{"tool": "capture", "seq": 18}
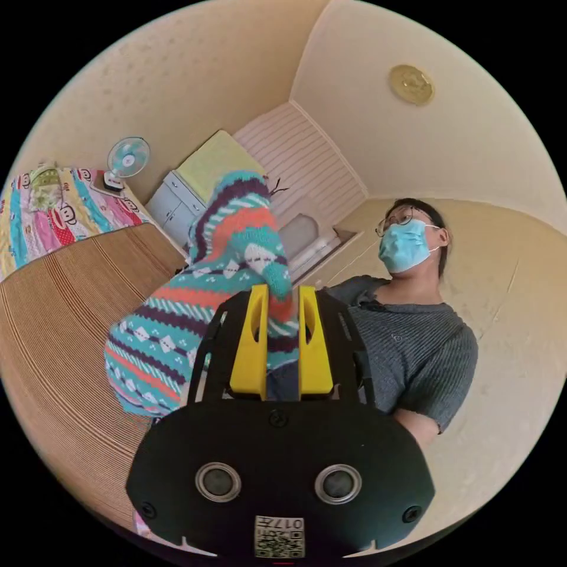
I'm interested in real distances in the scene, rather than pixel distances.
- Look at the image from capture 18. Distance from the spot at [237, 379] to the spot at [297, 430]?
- 1.3 in
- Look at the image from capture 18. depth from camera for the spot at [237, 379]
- 2.5 in
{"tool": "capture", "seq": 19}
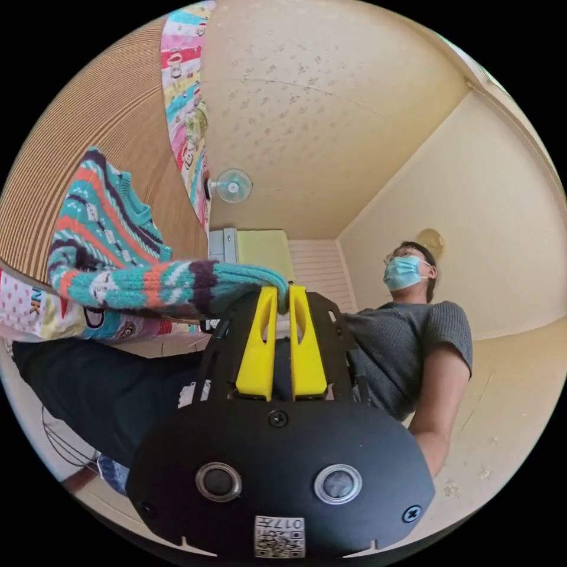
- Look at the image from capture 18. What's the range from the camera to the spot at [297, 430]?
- 1.7 in
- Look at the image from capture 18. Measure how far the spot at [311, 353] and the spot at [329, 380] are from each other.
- 0.6 in
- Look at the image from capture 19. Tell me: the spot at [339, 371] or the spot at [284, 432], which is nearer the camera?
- the spot at [284, 432]
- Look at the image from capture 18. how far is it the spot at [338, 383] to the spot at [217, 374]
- 2.1 in
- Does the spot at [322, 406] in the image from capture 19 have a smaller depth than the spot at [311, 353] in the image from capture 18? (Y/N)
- Y
